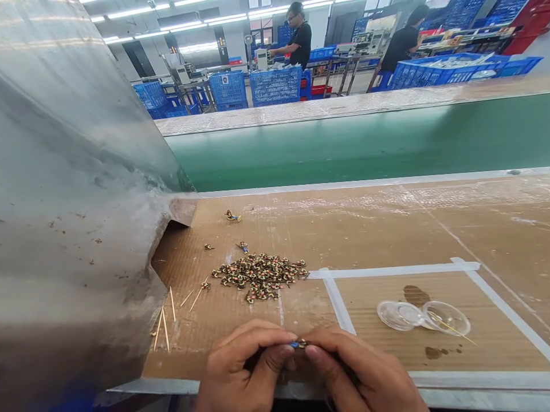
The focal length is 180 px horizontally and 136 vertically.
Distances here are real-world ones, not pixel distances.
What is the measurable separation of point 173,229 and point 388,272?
397mm

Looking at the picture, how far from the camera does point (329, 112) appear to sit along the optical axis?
0.946m

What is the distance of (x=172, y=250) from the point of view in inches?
12.75

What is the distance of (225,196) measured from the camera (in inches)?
17.77

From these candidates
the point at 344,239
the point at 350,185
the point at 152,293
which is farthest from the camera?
the point at 350,185

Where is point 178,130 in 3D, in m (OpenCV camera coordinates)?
(-0.508, -0.521, 0.898)

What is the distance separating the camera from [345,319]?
24.5 centimetres

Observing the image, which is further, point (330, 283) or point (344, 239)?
point (344, 239)

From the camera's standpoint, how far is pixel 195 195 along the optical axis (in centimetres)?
41.0

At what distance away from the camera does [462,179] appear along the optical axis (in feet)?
1.605

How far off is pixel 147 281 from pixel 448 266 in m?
0.436

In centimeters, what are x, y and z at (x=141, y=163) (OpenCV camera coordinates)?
(-18.6, -7.8, 23.0)

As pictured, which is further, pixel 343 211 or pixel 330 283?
pixel 343 211

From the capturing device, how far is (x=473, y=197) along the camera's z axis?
1.422 feet

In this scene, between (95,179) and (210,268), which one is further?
(210,268)

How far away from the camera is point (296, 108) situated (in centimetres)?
103.4

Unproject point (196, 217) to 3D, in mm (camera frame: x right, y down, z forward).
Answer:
(-180, 36, 393)

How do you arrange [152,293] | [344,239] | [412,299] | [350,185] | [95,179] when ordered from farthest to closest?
[350,185] > [344,239] > [412,299] > [152,293] > [95,179]

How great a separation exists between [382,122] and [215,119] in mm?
791

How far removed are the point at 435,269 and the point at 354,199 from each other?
0.201m

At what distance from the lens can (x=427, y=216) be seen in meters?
0.392

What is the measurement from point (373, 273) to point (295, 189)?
261 mm

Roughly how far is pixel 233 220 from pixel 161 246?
0.525 ft
